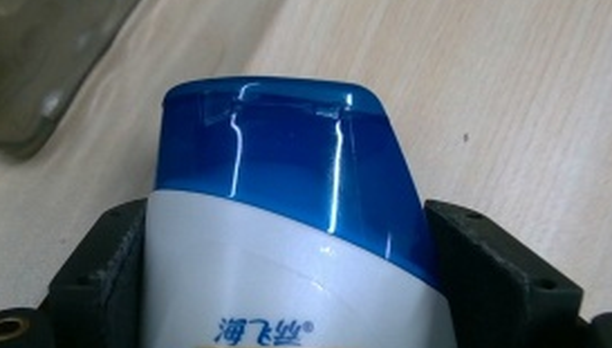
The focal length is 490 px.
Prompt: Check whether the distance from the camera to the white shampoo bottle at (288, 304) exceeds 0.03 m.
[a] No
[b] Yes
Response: b

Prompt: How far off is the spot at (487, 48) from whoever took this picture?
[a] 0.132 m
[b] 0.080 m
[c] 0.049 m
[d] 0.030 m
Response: a

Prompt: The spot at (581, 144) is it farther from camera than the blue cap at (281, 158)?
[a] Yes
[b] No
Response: a

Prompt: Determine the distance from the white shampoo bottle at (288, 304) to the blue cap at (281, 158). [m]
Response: 0.022 m

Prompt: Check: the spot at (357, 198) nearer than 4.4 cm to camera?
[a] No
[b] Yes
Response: a

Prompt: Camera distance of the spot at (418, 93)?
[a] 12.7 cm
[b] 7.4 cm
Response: a

